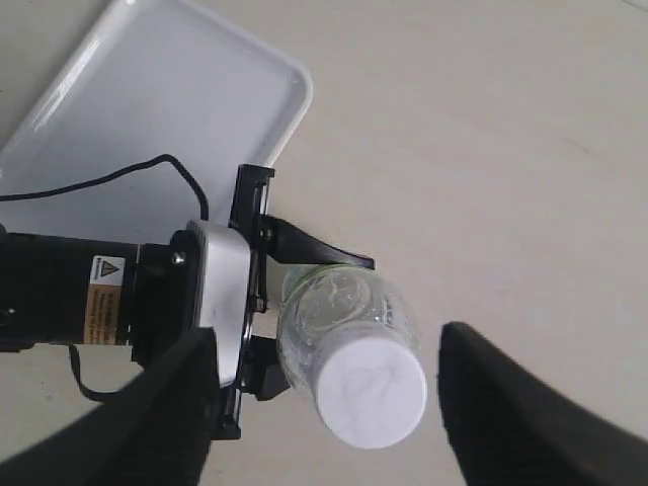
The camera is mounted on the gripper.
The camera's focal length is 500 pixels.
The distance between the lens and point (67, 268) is 9.9 inches.
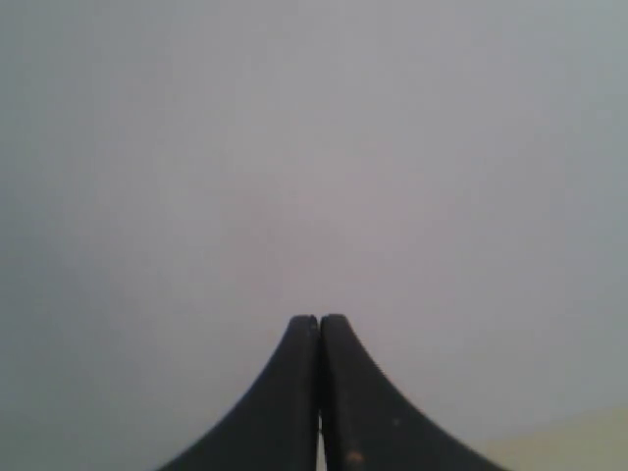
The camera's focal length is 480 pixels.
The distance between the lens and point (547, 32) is 18.5 inches.
